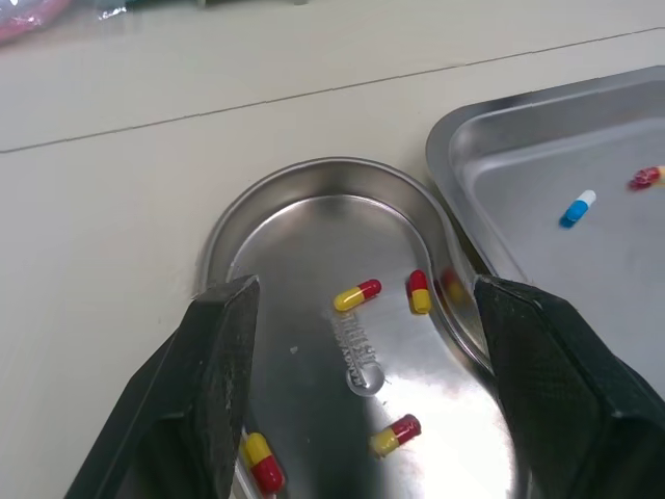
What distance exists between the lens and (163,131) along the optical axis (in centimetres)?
26.4

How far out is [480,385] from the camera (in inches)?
6.65

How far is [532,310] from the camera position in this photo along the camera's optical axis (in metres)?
0.075

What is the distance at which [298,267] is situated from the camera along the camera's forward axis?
20.3 centimetres

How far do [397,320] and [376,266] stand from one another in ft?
0.096

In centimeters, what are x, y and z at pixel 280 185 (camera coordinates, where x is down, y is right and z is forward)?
(-3.3, -2.9, 21.3)

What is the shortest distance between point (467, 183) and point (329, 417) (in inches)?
5.78

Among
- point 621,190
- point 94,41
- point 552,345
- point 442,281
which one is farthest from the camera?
point 94,41

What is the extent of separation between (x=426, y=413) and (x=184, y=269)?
130 mm

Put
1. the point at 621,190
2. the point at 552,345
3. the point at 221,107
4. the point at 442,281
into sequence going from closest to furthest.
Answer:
the point at 552,345 < the point at 442,281 < the point at 621,190 < the point at 221,107

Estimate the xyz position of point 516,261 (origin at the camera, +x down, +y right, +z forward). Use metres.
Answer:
(0.006, 0.091, 0.205)

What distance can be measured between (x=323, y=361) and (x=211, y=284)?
0.191 feet

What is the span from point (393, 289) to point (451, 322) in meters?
0.030

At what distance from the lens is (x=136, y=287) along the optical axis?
0.194 metres

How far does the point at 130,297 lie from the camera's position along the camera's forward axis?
0.626 feet

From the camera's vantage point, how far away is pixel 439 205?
0.658ft

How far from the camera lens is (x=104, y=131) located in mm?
266

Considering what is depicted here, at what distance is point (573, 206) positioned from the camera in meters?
0.213

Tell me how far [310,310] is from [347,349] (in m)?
0.026

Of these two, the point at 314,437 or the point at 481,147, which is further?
the point at 481,147

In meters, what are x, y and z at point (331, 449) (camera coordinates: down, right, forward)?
(0.076, -0.001, 0.154)

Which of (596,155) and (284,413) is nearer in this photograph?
(284,413)
